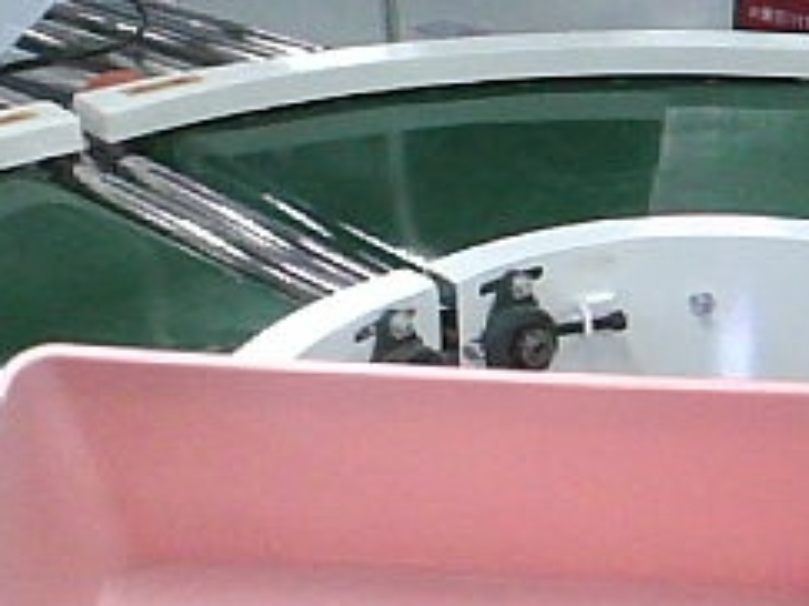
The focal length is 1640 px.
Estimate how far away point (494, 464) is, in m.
0.48
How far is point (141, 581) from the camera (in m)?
0.52
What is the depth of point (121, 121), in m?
1.57
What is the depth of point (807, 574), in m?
0.52
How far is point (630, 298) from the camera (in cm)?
129.1
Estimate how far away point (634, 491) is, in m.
0.49
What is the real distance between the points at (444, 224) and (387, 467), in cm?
95.4
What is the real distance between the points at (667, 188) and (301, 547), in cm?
102.3
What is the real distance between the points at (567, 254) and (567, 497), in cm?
77.7
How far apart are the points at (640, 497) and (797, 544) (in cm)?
5.3
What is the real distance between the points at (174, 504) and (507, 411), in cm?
11.4
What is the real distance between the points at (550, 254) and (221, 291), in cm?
26.0
